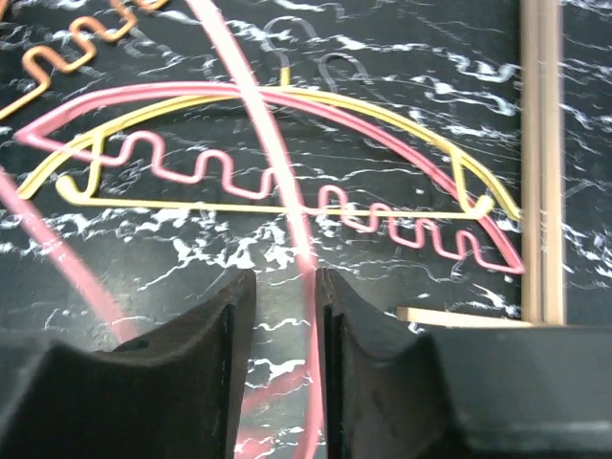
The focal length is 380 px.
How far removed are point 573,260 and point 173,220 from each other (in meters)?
0.41

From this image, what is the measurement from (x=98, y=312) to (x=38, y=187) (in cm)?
11.4

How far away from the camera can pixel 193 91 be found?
1.124 ft

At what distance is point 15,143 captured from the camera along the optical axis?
1.016 ft

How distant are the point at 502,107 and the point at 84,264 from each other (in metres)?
0.44

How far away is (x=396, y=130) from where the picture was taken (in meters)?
0.38

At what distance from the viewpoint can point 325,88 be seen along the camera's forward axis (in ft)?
1.23

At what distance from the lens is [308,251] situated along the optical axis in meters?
0.34

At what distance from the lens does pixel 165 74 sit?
345 millimetres

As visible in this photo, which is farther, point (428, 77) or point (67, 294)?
point (428, 77)

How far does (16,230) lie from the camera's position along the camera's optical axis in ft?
0.98

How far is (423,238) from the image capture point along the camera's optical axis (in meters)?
0.36

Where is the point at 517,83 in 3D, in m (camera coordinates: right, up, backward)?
(0.239, 0.169, -0.422)

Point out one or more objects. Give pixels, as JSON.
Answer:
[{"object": "yellow hanger", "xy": [173, 204]}]

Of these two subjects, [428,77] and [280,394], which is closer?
[280,394]

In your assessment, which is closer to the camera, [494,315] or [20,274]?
[20,274]

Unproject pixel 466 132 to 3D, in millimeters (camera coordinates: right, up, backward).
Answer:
(169, 107, -397)

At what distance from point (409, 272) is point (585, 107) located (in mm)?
304
